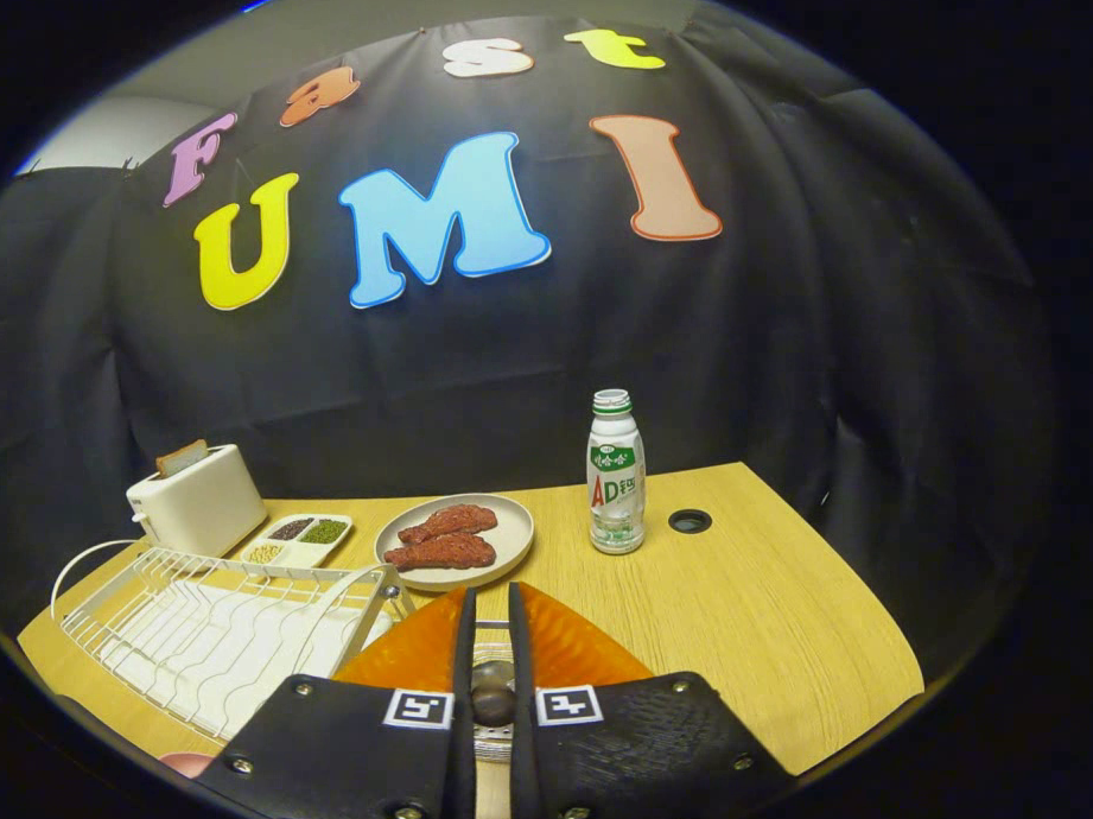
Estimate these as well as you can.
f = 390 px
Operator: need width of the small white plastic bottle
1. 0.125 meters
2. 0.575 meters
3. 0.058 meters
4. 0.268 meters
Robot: 3
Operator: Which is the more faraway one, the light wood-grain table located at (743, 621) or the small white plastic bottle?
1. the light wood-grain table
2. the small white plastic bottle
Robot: 2
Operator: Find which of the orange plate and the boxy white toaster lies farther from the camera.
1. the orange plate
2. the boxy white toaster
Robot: 2
